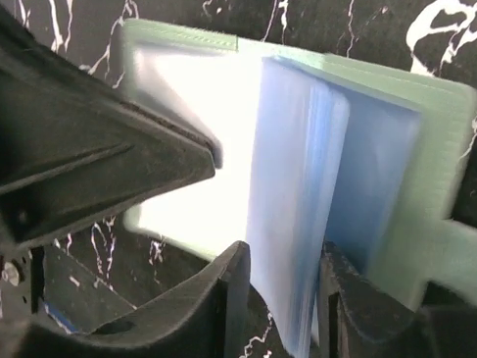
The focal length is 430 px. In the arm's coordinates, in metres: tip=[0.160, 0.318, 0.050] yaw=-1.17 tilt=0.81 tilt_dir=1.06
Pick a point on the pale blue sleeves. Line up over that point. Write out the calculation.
Pale blue sleeves: at (298, 205)
Going straight down, the gripper lands at: (294, 241)
Offset right in the image ≈ 0.002 m
Offset up in the image ≈ 0.014 m
Image right, in the arm's axes = (cos(yaw), sin(yaw)) = (cos(-1.17), sin(-1.17)) = (0.390, -0.921)
Image up, in the arm's axes = (-sin(yaw), cos(yaw)) = (0.921, 0.390)
Move = offset right * image right + offset up * image up = 0.002 * (0.390, -0.921) + 0.014 * (0.921, 0.390) = (0.014, 0.004) m
New position = tip + move = (0.160, 0.318) + (0.014, 0.004) = (0.174, 0.322) m
Length of the move = sqrt(0.014^2 + 0.004^2) = 0.015 m
Lined up to begin with (within 0.02 m)? 0.015 < 0.02, so yes
